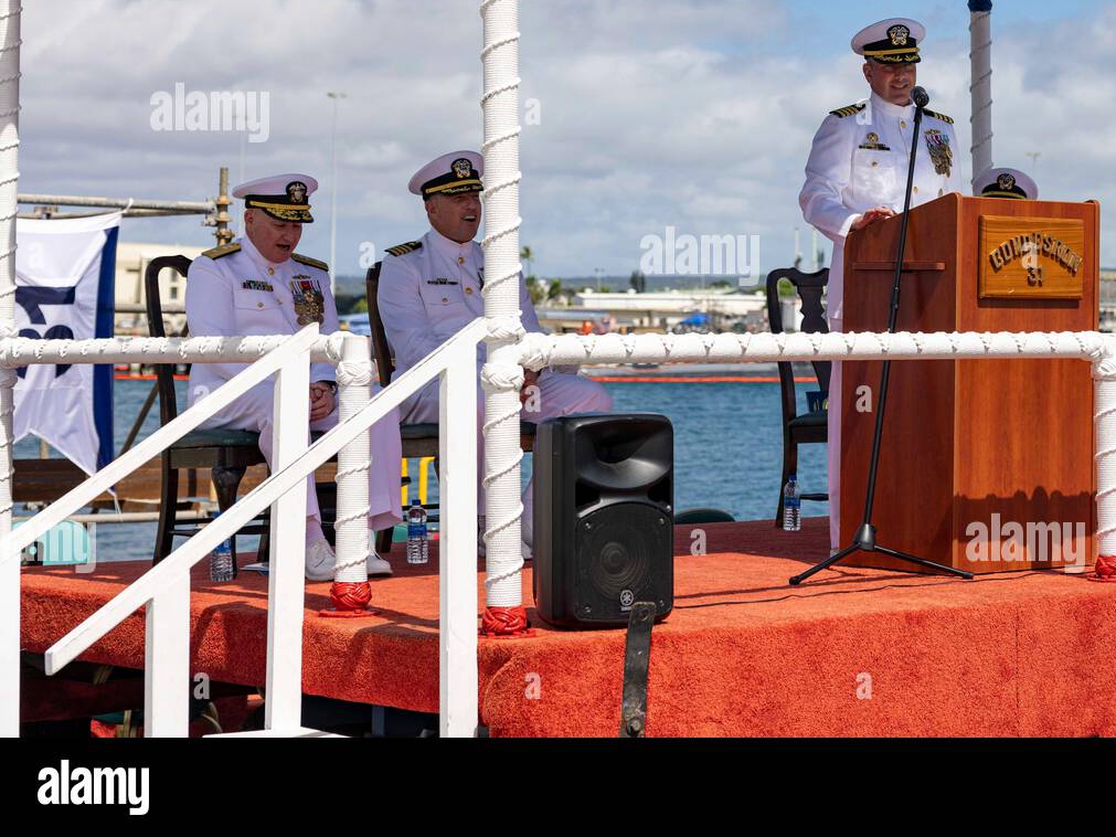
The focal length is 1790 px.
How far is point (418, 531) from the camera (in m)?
6.34
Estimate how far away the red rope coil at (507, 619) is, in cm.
434.8
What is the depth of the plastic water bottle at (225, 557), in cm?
578.9
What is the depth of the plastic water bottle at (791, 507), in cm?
749.2
